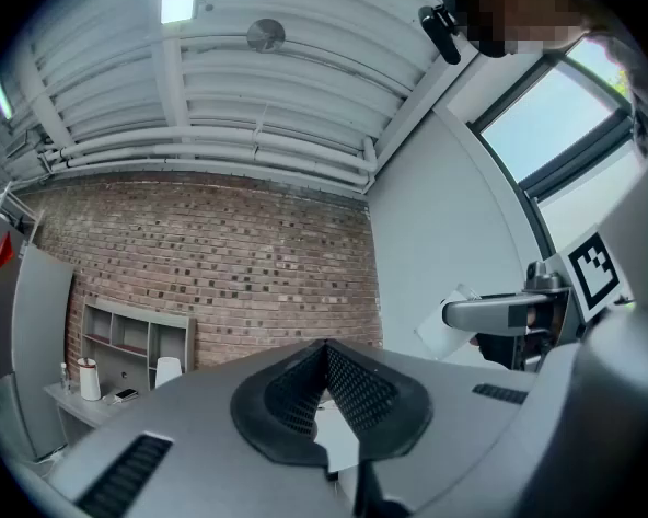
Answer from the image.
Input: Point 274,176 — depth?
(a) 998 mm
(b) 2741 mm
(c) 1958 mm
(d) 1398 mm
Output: d
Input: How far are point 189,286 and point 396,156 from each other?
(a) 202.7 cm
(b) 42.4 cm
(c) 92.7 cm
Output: a
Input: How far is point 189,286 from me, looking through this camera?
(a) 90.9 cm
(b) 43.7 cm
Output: a
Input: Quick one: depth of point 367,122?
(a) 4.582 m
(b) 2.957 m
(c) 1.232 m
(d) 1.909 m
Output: c
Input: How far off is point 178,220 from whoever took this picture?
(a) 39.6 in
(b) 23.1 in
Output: a
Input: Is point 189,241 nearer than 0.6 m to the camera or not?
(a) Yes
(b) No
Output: b
